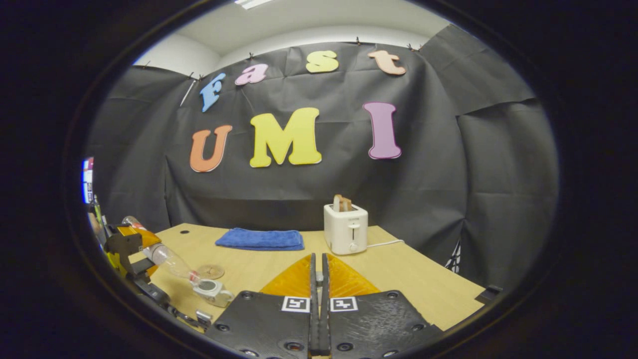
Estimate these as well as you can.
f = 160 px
- depth from camera for the point at (220, 247)
- The distance from the camera to the point at (220, 247) comes out to 55.8 centimeters.
- Of the point at (215, 271) and the point at (254, 242), which lies nearer to the camera?
- For the point at (215, 271) versus the point at (254, 242), closer to the camera is the point at (215, 271).
- What's the distance between the point at (416, 249) and the point at (285, 172)?
- The vector from the point at (416, 249) to the point at (285, 172) has a length of 74.0 centimeters.
- So how far away from us is the point at (285, 172) in this picture?
- From the lens, the point at (285, 172) is about 74.4 centimeters away.
- Please tell me the depth of the point at (295, 223) as seen from the camera.
- The depth of the point at (295, 223) is 77.9 centimeters.
- What's the depth of the point at (416, 249) in this frame?
- Measured from the camera, the point at (416, 249) is 62.1 centimeters away.
- Can you tell how far the point at (314, 124) is from the camera?
- The point at (314, 124) sits 68.5 centimeters from the camera.
